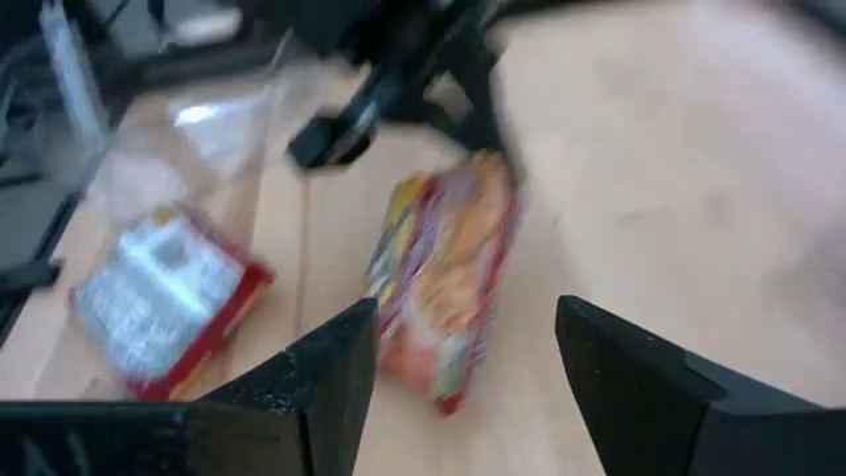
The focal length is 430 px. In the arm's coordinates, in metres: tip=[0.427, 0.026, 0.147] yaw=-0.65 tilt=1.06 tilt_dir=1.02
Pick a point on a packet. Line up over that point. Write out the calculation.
Packet: at (454, 210)
Spot straight below the gripper: (492, 454)
Error right in the picture ~ -0.007 m
Error up in the picture ~ 0.095 m
Picture right, in the arm's axes = (cos(yaw), sin(yaw)) = (cos(-0.65), sin(-0.65)) = (0.796, -0.605)
Picture up, in the arm's axes = (-sin(yaw), cos(yaw)) = (0.605, 0.796)
Move = error right * picture right + error up * picture up = -0.007 * (0.796, -0.605) + 0.095 * (0.605, 0.796) = (0.052, 0.080) m
Target = tip + move = (0.427, 0.026) + (0.052, 0.080) = (0.479, 0.106) m
Length of the move = sqrt(0.052**2 + 0.080**2) = 0.095 m
Lined up to begin with (within 0.02 m)? 0.095 >= 0.02, so no
